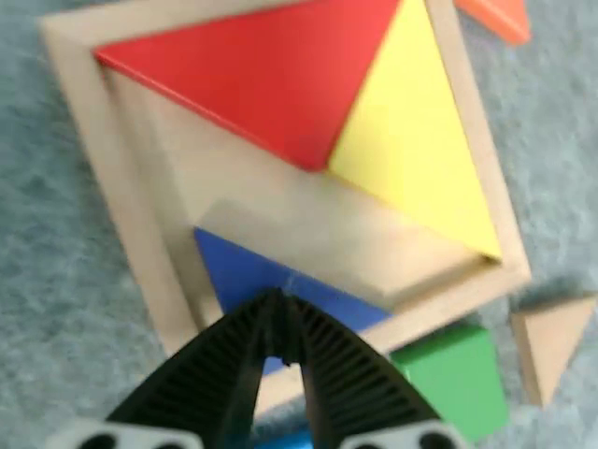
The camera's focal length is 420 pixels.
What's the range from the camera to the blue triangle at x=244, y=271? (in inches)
approx. 4.6 inches

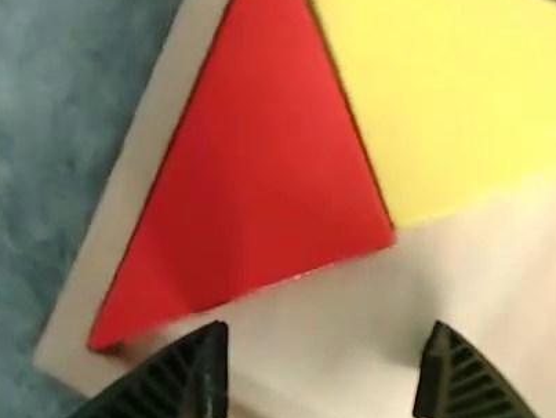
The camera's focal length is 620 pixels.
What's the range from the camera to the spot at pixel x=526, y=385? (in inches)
approx. 4.8 inches

